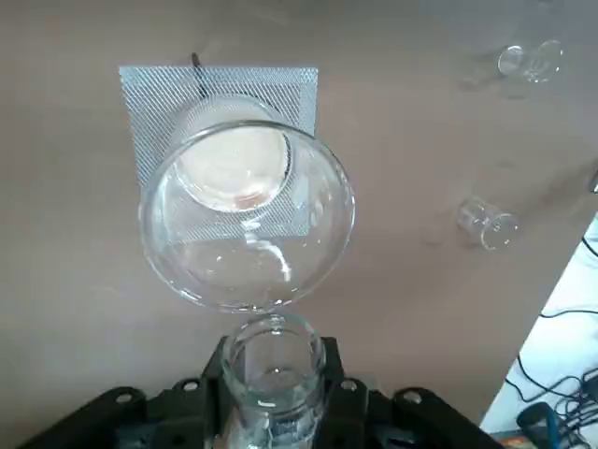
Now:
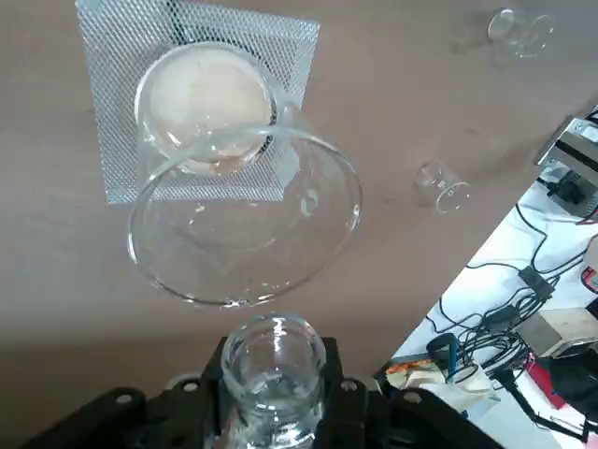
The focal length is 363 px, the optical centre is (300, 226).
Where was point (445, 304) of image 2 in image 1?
[526, 364]
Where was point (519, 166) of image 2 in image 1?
[571, 195]
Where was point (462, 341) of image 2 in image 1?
[561, 414]
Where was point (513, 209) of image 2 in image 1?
[581, 244]
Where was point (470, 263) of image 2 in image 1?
[544, 311]
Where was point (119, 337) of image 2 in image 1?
hidden
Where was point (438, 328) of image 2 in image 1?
[526, 396]
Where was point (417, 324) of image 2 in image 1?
[497, 389]
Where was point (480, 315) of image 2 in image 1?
[577, 378]
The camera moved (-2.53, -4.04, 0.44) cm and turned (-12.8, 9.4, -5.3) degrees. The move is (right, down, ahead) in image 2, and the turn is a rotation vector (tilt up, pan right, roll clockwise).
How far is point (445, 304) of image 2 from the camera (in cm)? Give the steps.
In image 1: (526, 364)
Lens distortion: small
Corrected for the turn = (526, 364) rotated by (12.8, -9.4, 5.3) degrees = (432, 285)
Parallax in y = 285 - 304 = -19 px
Pixels from centre = 285 - 226 = 59 px
Depth = (focal length * move down - pixels from centre * move ahead) / parallax = (363 * (-4.04) - 59 * 0.44) / (-19) = (-1466.52 - 25.96) / (-19) = -1492.48 / (-19) = 78.6 cm
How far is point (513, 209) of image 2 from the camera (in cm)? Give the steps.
In image 1: (581, 244)
Lens distortion: small
Corrected for the turn = (581, 244) rotated by (12.8, -9.4, 5.3) degrees = (498, 186)
Parallax in y = 186 - 209 = -23 px
Pixels from centre = 186 - 226 = -40 px
Depth = (focal length * move down - pixels from centre * move ahead) / parallax = (363 * (-4.04) - (-40) * 0.44) / (-23) = (-1466.52 - (-17.6)) / (-23) = -1448.92 / (-23) = 63.0 cm
